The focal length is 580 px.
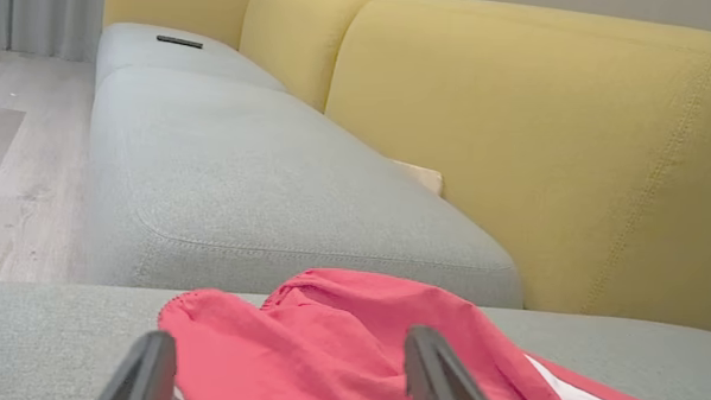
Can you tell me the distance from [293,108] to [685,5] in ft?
2.563

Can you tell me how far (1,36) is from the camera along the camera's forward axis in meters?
3.171

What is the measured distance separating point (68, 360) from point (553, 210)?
72.8cm

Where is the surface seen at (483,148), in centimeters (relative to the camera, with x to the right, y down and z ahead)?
(21.4, -8.2, 104.3)

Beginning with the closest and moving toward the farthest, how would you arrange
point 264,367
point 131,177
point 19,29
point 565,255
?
point 264,367, point 131,177, point 565,255, point 19,29

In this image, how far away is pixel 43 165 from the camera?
1640 millimetres

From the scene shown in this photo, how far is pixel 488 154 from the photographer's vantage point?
3.371ft

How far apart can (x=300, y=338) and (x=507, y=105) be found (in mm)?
807

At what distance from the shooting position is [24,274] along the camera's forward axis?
1043mm

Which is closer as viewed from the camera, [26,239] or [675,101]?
[675,101]

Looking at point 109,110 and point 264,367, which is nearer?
point 264,367

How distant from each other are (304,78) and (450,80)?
0.770 m

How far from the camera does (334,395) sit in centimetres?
26.0

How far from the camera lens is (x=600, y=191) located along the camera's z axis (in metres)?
0.813

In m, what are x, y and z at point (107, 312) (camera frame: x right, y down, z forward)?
(-0.165, 0.074, 0.365)

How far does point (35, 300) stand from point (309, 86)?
1.518 m

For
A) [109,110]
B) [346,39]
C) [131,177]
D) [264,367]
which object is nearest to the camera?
[264,367]

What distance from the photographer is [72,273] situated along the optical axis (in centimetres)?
109.7

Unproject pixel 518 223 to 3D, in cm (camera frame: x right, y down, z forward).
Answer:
(24.7, 4.0, 92.9)

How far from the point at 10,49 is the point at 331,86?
245.3 centimetres

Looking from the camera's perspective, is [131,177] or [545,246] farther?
[545,246]

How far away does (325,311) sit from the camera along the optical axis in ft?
1.078

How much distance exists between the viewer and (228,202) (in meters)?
0.697
